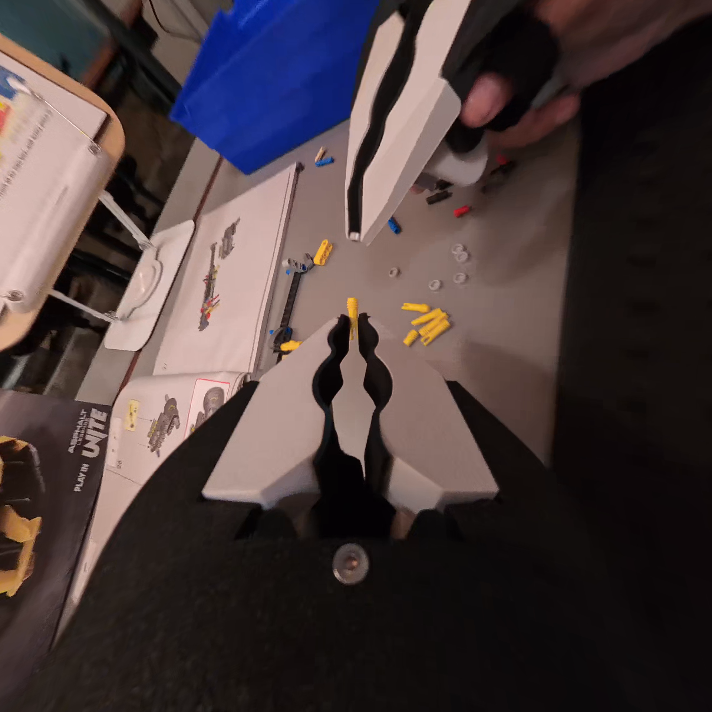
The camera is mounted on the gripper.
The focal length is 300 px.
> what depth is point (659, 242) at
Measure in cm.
13.0 centimeters
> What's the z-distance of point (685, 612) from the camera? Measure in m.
0.094 meters
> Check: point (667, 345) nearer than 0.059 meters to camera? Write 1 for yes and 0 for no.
0
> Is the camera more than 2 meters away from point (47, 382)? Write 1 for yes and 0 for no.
1
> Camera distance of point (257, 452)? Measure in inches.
2.9 inches
